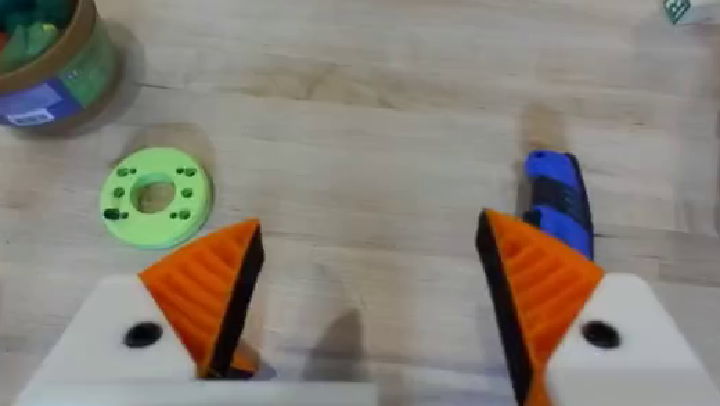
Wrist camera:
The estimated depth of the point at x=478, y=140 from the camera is 462 mm.
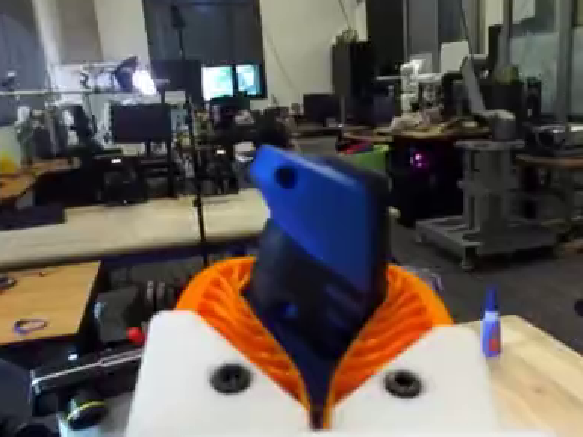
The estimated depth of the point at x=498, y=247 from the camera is 3338 mm.
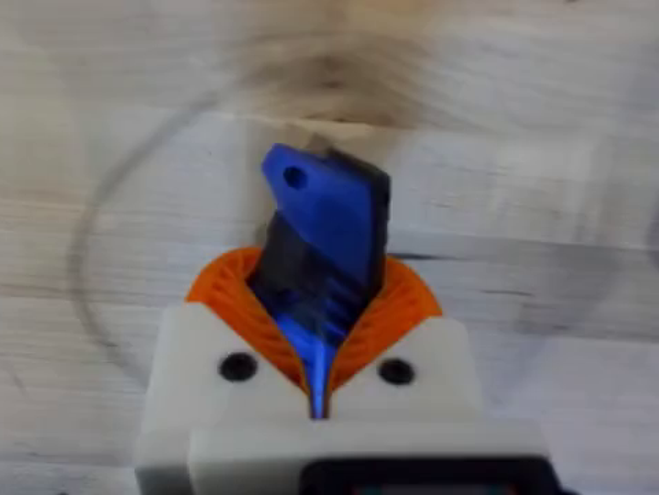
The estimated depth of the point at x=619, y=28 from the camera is 221 mm.
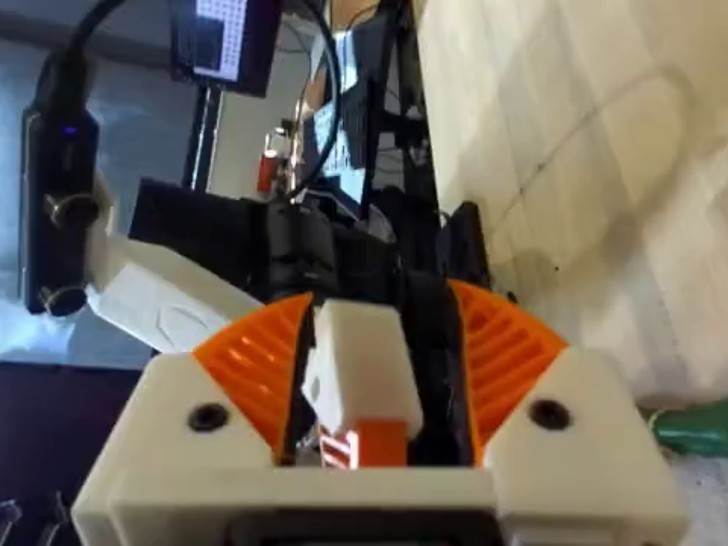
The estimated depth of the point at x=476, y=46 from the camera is 528 mm.
